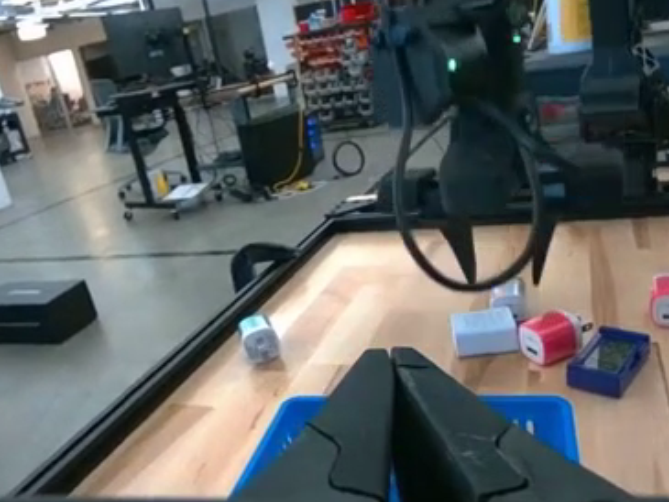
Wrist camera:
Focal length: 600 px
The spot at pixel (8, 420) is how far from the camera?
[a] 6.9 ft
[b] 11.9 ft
a
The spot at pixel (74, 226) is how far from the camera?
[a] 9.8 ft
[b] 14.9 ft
b
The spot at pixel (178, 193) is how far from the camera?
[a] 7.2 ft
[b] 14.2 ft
b
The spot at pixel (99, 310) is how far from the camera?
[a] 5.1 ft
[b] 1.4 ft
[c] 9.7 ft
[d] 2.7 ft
c
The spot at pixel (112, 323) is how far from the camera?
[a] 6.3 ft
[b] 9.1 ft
b
